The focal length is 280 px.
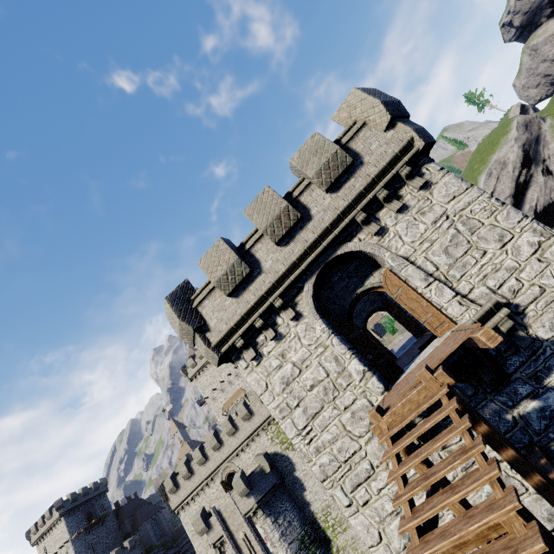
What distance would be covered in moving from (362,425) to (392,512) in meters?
2.20

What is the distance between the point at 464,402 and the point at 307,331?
4867mm

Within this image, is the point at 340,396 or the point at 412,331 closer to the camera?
the point at 340,396

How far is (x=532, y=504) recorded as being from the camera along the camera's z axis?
655 centimetres

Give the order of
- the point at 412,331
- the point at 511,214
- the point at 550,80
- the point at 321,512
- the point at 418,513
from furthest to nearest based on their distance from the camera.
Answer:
the point at 550,80, the point at 321,512, the point at 412,331, the point at 511,214, the point at 418,513

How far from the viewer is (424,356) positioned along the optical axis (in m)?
8.20

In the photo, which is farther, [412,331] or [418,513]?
[412,331]

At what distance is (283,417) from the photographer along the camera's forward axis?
9.06 m

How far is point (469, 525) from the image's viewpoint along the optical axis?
11.3 ft

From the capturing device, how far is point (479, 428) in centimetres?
496

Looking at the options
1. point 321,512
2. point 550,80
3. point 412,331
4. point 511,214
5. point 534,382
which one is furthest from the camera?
point 550,80

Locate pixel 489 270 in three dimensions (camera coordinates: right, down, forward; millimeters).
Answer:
(6021, -184, 7848)

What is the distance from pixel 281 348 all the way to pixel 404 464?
524 centimetres

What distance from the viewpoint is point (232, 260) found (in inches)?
388

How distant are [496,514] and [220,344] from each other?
8.17 metres

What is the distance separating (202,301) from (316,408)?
5531mm

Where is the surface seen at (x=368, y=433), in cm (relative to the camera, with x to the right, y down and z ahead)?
(267, 457, 809)

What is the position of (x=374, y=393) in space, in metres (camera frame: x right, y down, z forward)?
(2.84, 3.39, 8.07)

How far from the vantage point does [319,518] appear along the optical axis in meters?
31.4

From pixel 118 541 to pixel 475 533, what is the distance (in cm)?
8851

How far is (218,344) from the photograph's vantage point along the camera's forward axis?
9969mm

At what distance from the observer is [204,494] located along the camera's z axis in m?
36.8

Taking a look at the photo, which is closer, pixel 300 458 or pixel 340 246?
pixel 340 246
